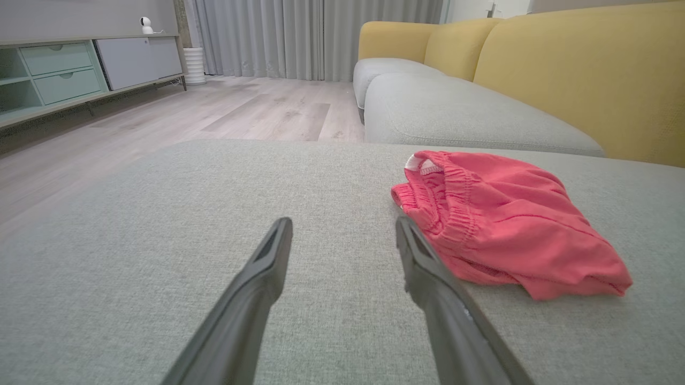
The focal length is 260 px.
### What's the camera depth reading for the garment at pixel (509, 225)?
Judging by eye, the garment at pixel (509, 225) is 17.3 centimetres from the camera.

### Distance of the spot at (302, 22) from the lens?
The estimated depth of the spot at (302, 22) from the camera is 309.3 centimetres.

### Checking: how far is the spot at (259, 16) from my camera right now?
The distance from the camera to the spot at (259, 16) comes out to 308.3 centimetres.

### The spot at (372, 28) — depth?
The spot at (372, 28) sits 248.2 centimetres from the camera.

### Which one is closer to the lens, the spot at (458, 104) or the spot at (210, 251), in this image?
Of the spot at (458, 104) and the spot at (210, 251), the shallower in depth is the spot at (210, 251).

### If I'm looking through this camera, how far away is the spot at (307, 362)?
In camera coordinates, the spot at (307, 362) has a depth of 14.7 centimetres.

